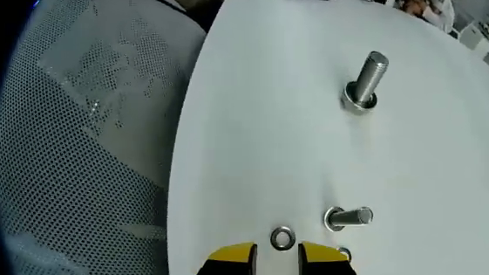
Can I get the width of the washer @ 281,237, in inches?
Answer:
0.7 inches
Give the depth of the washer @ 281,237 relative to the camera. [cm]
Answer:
13.5 centimetres
